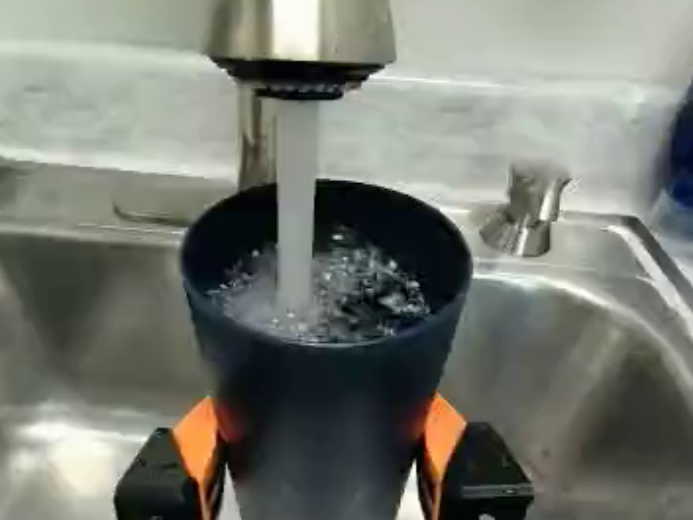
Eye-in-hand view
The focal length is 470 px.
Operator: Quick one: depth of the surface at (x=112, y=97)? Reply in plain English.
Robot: The surface at (x=112, y=97) has a depth from the camera of 42.4cm.
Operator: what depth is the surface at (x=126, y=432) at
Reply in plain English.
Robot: The z-distance from the camera to the surface at (x=126, y=432) is 41.5cm.
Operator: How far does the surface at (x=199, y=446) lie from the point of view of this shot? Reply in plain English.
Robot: The camera sees the surface at (x=199, y=446) at a depth of 14.1cm.
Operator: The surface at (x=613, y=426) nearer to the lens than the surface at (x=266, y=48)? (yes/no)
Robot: No.
